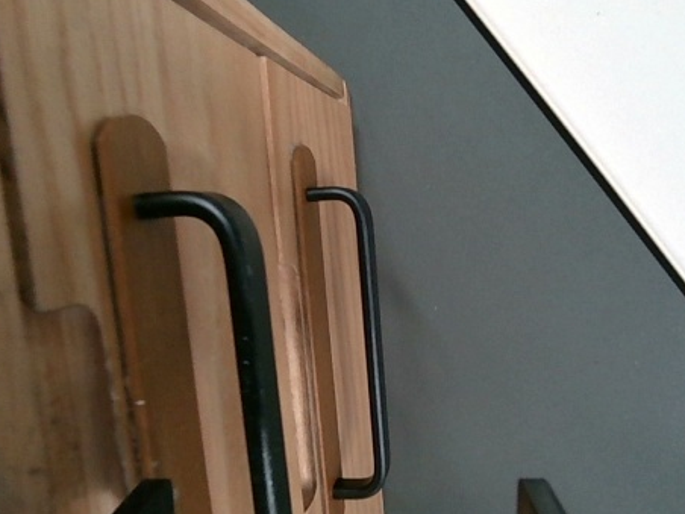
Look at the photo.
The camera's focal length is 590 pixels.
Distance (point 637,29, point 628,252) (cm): 14.5
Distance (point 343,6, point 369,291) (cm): 22.8
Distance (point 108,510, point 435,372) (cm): 31.5
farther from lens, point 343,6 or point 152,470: point 343,6
